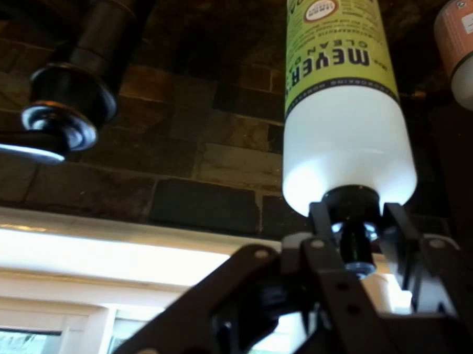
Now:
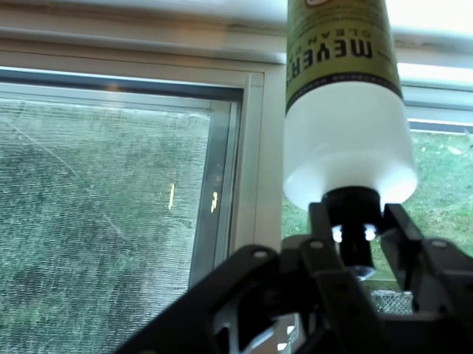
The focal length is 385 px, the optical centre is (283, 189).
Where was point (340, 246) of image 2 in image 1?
moved
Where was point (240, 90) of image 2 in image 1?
[60, 332]
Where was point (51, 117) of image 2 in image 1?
out of view
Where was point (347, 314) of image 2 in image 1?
on the gripper
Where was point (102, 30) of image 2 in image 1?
out of view
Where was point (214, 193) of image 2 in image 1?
out of view
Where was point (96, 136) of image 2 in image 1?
out of view
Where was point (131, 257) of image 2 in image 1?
out of view
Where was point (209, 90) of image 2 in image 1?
[30, 330]
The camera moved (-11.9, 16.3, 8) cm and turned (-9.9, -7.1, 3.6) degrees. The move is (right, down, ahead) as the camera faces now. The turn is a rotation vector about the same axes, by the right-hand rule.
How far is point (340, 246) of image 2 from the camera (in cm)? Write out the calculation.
In image 1: it moved, so can't triangulate
Depth ≈ 15.6 cm
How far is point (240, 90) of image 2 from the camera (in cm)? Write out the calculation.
In image 1: (60, 332)
Lens distortion: small
With the camera's turn undone = (60, 332) rotated by (9.9, 7.1, -3.6) degrees = (135, 265)
Disparity in y = 265 − 90 = 175 px
Pixels from centre = 265 − 189 = 76 px
Depth = (focal length × move down − pixels from centre × move ahead) / disparity = (385 × 16.3 − 76 × 8) / 175 = (6275.5 − 608) / 175 = 5667.5 / 175 = 32.4 cm
